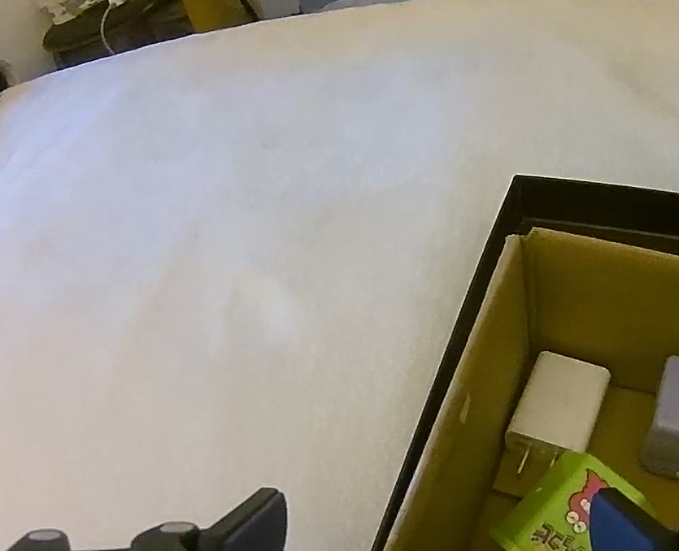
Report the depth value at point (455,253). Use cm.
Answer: 37.6 cm.
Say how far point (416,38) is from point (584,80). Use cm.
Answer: 20.1 cm.
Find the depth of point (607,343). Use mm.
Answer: 248 mm.
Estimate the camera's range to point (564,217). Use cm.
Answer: 35.4 cm.
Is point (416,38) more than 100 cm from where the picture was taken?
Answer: No.
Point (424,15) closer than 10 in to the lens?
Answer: No.
